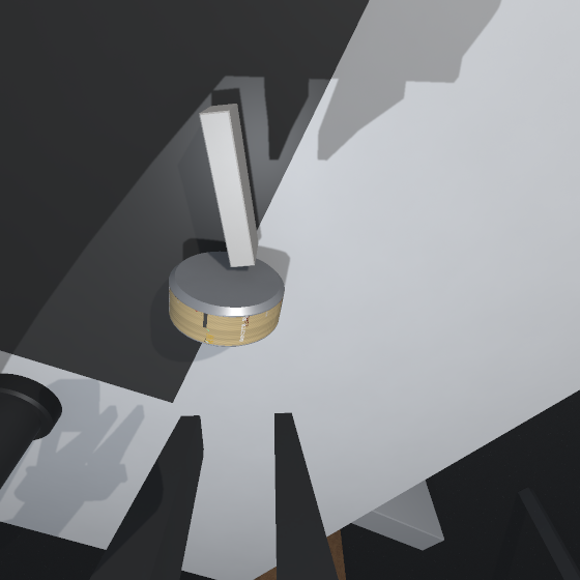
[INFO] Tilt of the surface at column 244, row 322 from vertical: 67°
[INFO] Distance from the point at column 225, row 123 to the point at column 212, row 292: 10.6 cm
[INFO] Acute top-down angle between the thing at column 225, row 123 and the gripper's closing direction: 84°
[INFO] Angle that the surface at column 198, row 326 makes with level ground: 19°
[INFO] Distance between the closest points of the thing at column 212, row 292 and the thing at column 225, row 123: 0.6 cm
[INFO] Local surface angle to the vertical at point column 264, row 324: 43°
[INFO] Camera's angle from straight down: 33°
